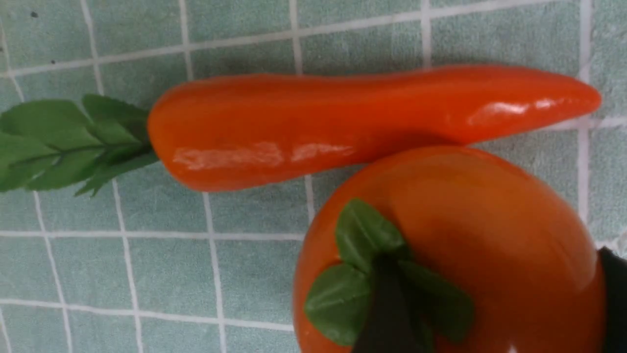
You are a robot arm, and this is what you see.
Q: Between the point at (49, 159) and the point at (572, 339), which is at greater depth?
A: the point at (49, 159)
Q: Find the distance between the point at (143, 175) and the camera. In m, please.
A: around 0.197 m
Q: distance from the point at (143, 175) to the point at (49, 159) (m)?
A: around 0.042 m
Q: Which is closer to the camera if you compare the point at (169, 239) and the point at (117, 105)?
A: the point at (117, 105)
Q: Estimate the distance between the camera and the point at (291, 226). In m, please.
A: around 0.180 m
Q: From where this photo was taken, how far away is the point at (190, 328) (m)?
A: around 0.205 m
